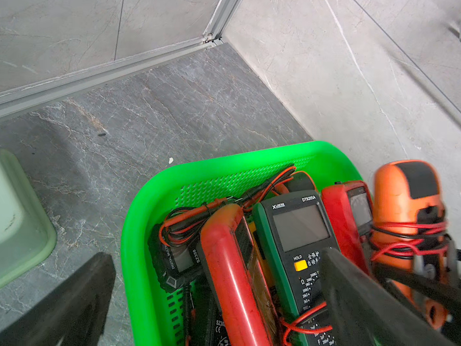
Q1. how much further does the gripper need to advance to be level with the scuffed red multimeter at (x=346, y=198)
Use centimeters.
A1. 17.2 centimeters

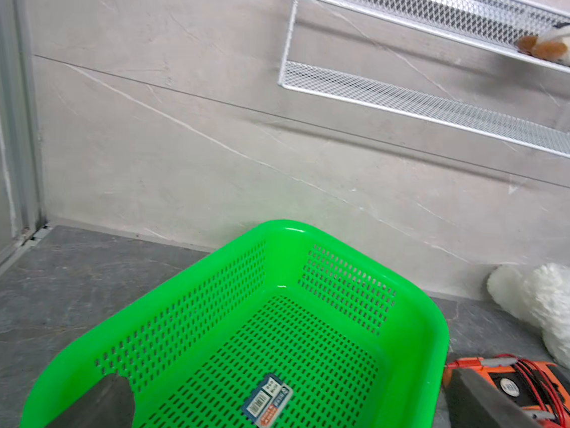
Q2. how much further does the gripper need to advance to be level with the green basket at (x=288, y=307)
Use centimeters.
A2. 30.9 centimeters

